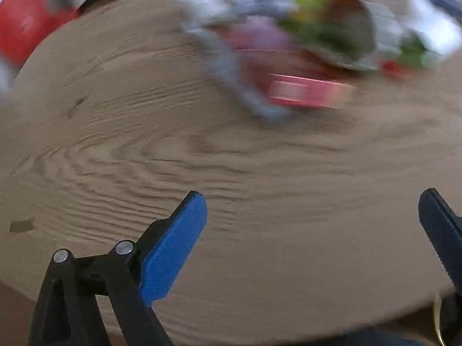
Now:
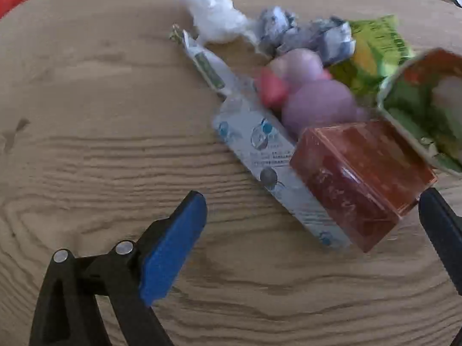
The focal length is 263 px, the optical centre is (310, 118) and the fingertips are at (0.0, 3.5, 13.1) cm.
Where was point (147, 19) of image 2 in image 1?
[160, 22]
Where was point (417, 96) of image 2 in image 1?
[334, 29]
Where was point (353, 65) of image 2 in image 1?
[298, 20]
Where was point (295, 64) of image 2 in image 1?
[253, 25]
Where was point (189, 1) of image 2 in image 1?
[189, 5]
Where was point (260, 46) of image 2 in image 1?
[238, 20]
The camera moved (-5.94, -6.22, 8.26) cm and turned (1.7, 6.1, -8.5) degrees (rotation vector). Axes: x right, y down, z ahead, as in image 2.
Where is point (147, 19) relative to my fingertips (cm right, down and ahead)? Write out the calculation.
Same point in image 1: (160, 22)
Lens distortion: too large to triangulate
Depth by eye ≈ 22.0 cm
Right of the camera ≈ -16.8 cm
Down from the camera ≈ -10.2 cm
Offset = (right, down, depth) − fingertips = (-16.8, -10.2, 22.0) − (0.0, 3.5, 13.1) = (-16.8, -13.7, 8.9) cm
Would the fingertips close on that exact spot? no
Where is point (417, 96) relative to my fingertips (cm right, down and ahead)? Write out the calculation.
Same point in image 1: (334, 29)
Lens distortion: small
Without the rotation = (334, 29) rotated by (-1.7, -6.1, 8.5) degrees = (318, 41)
Shift in x = 318 − 417 = -99 px
Pixels from centre = 318 − 310 = 8 px
Depth = (focal length × move right − pixels from centre × move ahead) / shift = (263 × (-5.94) − 8 × 8.26) / (-99) = (-1562.22 − 66.08) / (-99) = -1628.3 / (-99) = 16.4 cm
Right of the camera ≈ 7.2 cm
Down from the camera ≈ -1.5 cm
Offset = (right, down, depth) − fingertips = (7.2, -1.5, 16.4) − (0.0, 3.5, 13.1) = (7.2, -5.0, 3.3) cm
Would the fingertips close on that exact spot? no
